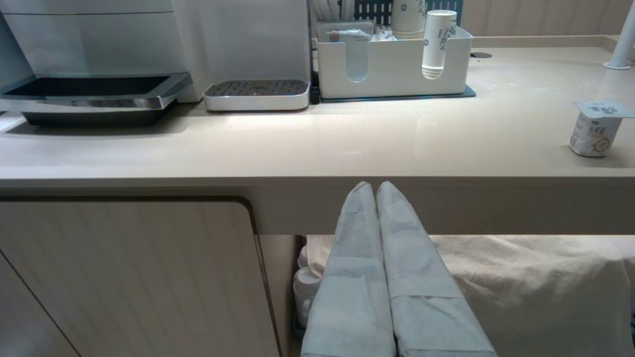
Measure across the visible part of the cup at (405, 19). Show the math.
Real span ≈ 6.4 cm
Opposite edges: (391, 19), (425, 19)
Span in pixels = 425 - 391 = 34 px
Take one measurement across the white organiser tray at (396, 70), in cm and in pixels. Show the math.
Real span ≈ 9.5 cm
Opposite edges: (394, 40), (398, 95)
Span in pixels = √((398 - 394)² + (95 - 40)²) = 55 px
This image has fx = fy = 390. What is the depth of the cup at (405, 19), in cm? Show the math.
Depth = focal length · real span / span in pixels = 390 · 6.4 / 34 = 73.4 cm
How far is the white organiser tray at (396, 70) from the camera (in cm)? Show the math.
Depth = focal length · real span / span in pixels = 390 · 9.5 / 55 = 67.4 cm
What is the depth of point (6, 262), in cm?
61.2
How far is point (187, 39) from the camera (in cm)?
66.2
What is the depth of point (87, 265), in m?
0.604
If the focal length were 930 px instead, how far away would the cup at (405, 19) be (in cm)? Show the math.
Depth = focal length · real span / span in pixels = 930 · 6.4 / 34 = 175.1 cm
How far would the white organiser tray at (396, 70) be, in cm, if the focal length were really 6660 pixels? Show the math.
Depth = focal length · real span / span in pixels = 6660 · 9.5 / 55 = 1150.4 cm
